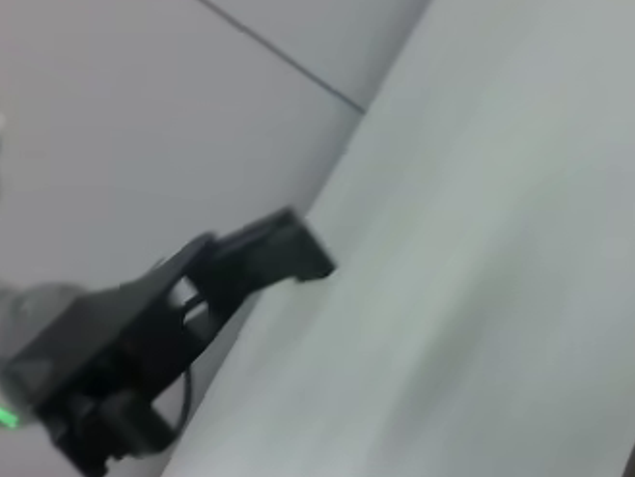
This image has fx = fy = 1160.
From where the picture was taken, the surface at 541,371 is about 53.6 centimeters away.
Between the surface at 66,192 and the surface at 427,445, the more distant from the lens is the surface at 66,192.
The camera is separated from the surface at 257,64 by 92.9 centimeters.
